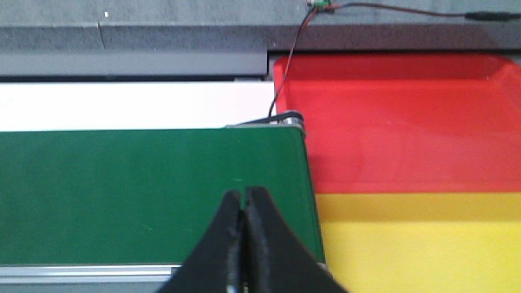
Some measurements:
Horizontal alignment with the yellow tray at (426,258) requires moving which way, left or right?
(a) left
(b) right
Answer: b
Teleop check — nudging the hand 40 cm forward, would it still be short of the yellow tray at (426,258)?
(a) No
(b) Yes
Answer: a
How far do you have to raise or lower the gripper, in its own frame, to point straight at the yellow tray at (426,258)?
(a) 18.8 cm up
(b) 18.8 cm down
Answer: b
